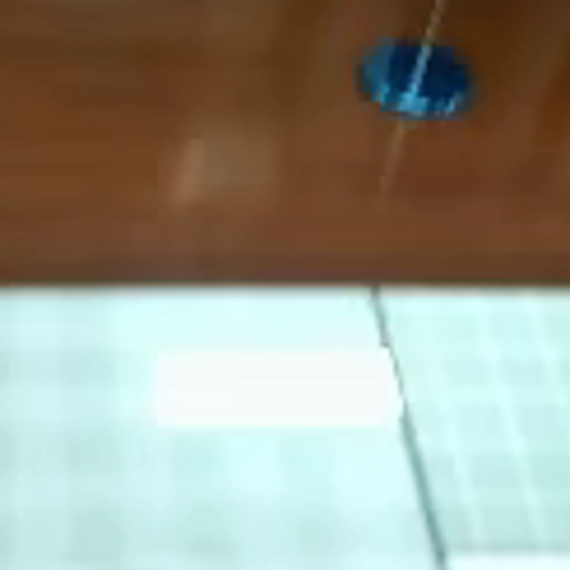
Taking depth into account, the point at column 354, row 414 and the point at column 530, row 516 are 13 centimeters apart.
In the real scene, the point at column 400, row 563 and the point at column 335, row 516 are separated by 5 centimeters, point to point.
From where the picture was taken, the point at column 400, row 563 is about 64 centimeters away.
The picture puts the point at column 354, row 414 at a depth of 71 centimeters.
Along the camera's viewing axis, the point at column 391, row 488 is 67 centimeters out.
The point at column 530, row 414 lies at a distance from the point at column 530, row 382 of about 3 centimeters.
